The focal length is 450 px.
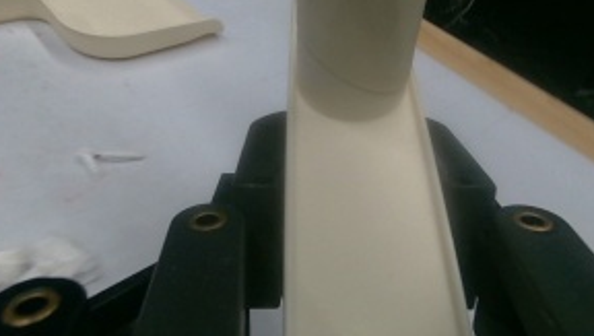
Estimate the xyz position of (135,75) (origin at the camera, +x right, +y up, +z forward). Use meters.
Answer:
(-0.101, 0.058, 0.279)

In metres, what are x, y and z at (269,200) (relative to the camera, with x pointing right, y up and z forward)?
(-0.005, -0.006, 0.082)

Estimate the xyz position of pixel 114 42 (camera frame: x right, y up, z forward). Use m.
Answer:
(-0.112, 0.077, 0.273)

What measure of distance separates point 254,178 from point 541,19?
5.858 feet

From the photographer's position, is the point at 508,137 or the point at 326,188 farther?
the point at 508,137

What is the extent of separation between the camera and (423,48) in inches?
16.16

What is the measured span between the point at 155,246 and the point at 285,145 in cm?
13.0

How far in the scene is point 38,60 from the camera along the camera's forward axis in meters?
0.272

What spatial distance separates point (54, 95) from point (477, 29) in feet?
5.978

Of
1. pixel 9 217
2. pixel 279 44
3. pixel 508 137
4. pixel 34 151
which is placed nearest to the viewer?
pixel 9 217

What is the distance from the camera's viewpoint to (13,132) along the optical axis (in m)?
0.230

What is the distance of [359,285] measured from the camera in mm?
70

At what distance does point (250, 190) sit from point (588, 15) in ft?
5.582

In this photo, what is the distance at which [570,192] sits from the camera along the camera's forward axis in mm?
282

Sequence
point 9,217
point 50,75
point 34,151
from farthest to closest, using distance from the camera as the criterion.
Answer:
point 50,75 > point 34,151 > point 9,217

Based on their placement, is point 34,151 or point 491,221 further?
point 34,151

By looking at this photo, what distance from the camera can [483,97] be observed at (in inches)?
13.49

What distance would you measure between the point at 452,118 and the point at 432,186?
0.252 meters

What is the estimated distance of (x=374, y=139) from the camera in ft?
0.293

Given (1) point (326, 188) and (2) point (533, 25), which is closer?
(1) point (326, 188)

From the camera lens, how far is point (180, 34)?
30.0 cm

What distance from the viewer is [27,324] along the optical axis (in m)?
0.058

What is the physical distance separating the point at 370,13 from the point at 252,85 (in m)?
0.223
